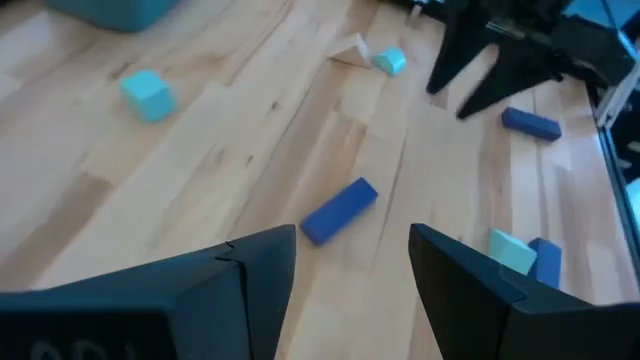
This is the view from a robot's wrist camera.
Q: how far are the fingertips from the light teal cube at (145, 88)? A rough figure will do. About 27 cm.
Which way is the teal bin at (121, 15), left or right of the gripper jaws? It's left for the teal bin at (121, 15).
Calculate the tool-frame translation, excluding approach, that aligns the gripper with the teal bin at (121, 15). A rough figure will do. It's 22 cm left and 11 cm up in the gripper's frame.
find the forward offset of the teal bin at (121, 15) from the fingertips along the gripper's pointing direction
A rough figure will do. About 28 cm, forward only.
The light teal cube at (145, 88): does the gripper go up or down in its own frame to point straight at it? Go up.
